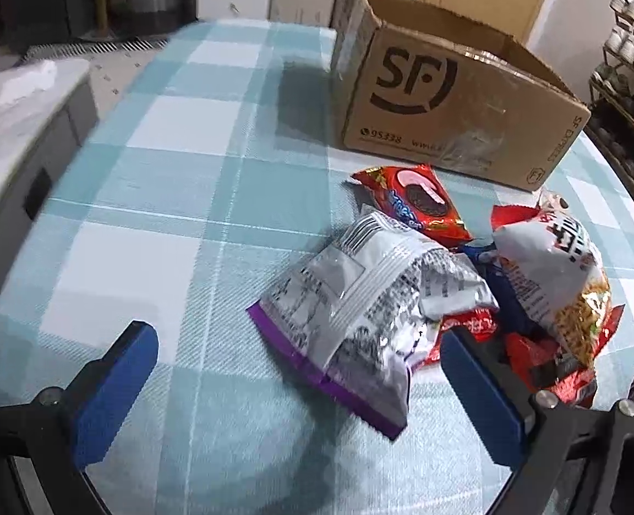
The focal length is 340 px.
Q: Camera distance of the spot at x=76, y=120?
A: 0.461 meters
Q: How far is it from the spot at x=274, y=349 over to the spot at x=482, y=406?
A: 0.105 meters
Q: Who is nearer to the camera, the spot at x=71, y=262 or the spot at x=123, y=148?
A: the spot at x=71, y=262
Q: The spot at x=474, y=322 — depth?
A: 0.159 meters
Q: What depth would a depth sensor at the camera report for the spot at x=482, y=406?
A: 0.076 meters
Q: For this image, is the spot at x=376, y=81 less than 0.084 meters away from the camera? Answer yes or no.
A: no
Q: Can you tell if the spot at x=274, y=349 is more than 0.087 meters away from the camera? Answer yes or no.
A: yes
